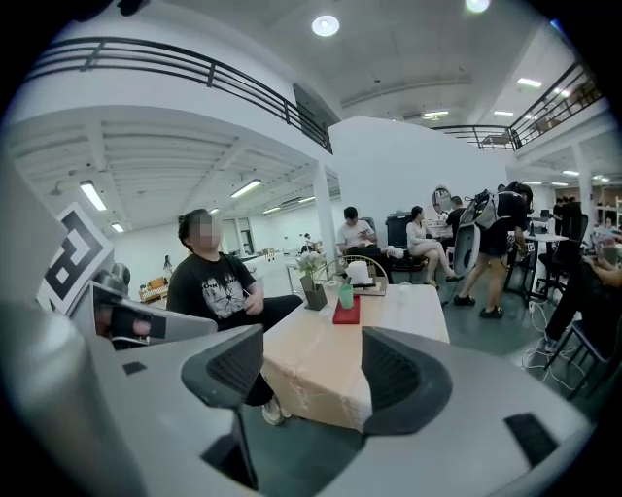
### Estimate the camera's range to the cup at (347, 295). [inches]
23.0

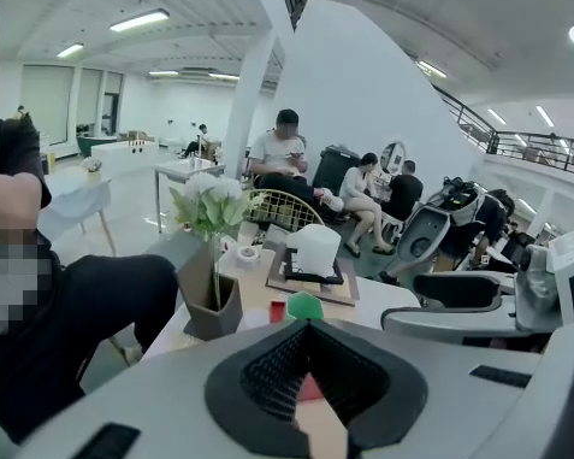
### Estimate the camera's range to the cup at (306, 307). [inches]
12.2

